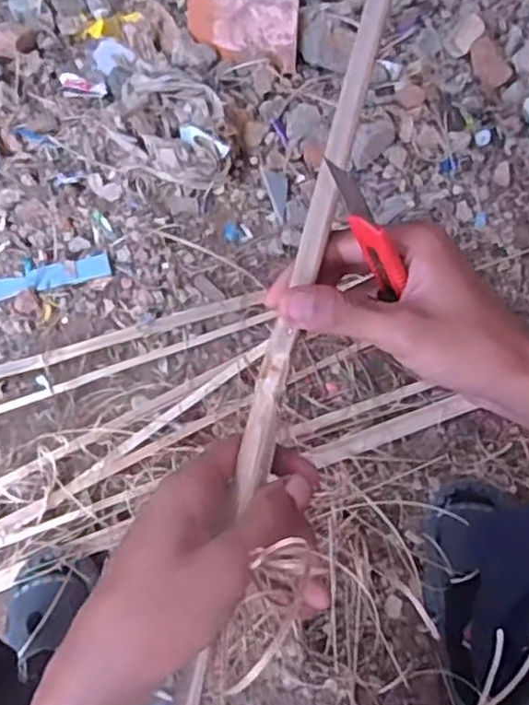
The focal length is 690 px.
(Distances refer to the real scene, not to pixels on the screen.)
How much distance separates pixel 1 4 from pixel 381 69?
733mm

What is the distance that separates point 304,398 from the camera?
1008 mm

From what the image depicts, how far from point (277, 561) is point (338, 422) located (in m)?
0.65

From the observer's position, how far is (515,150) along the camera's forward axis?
3.949 ft

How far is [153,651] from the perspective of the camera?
300mm

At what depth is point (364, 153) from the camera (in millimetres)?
1162

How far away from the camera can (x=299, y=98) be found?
119.7cm

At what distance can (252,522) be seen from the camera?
0.33 metres

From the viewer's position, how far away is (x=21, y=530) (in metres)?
0.93

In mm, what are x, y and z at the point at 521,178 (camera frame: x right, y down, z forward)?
(446, -302, 1187)

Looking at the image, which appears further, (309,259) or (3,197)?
(3,197)

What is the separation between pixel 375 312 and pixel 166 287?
78.6 centimetres

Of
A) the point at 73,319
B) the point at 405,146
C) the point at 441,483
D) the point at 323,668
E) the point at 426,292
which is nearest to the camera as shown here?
the point at 426,292

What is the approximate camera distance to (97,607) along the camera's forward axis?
0.31 metres

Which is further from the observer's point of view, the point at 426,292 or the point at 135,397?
the point at 135,397

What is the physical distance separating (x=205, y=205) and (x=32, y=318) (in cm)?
33.1

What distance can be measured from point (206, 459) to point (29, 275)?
83.2 centimetres

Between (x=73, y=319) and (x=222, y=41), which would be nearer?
(x=73, y=319)

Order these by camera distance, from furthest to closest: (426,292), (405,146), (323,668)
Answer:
(405,146) > (323,668) > (426,292)

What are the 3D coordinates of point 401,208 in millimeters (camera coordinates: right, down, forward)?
(230, -242, 1152)

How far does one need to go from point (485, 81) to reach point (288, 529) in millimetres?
1131

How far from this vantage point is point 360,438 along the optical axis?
96.5 centimetres

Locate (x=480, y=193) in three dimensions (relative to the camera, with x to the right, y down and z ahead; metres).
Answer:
(0.365, -0.268, 1.157)
